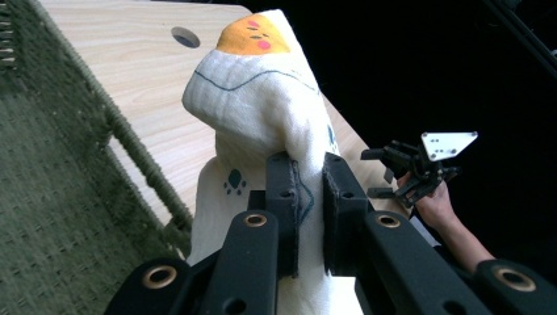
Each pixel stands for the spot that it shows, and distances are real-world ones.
dist the point at (348, 205) to the point at (325, 54) = 157 centimeters
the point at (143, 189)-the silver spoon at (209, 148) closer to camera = Can't see any silver spoon
